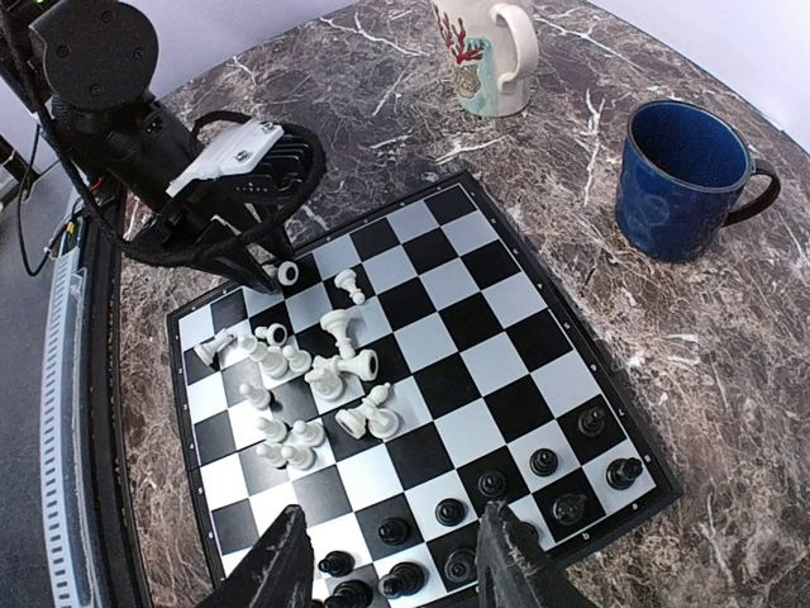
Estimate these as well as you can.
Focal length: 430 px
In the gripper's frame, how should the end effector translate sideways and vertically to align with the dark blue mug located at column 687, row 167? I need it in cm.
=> 21.9 cm to the right and 6.7 cm up
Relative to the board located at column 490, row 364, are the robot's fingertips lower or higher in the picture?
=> lower
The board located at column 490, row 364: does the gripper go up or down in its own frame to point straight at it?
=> down
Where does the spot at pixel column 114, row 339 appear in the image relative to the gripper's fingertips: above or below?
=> above
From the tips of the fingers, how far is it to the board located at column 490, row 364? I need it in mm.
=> 172 mm
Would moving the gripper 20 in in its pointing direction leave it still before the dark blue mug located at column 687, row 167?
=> no
